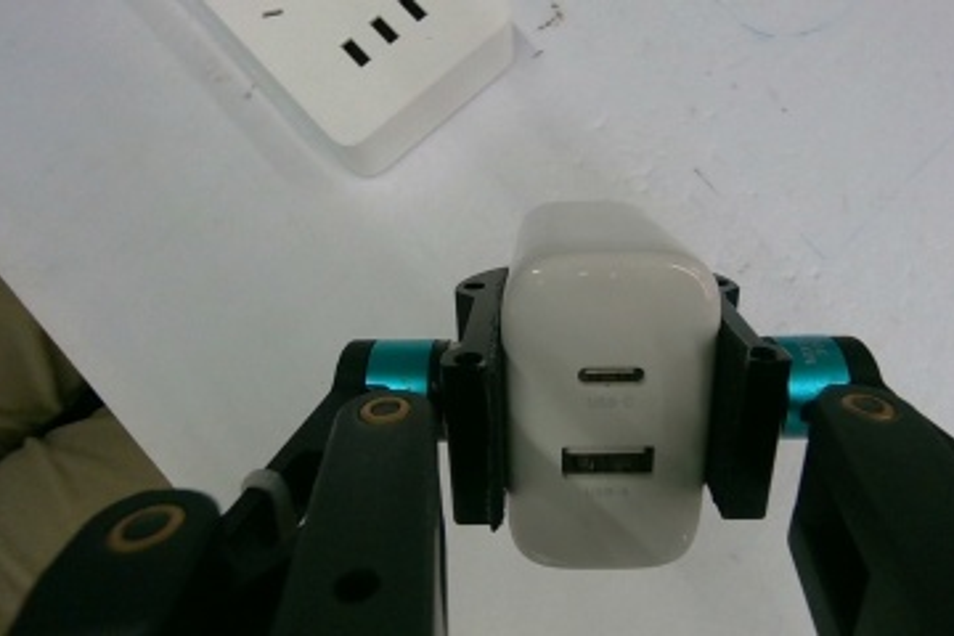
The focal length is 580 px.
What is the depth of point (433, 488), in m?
0.060
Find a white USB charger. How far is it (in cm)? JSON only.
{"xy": [610, 295], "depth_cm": 8.6}
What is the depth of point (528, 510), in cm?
9.7
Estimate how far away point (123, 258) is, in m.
0.231
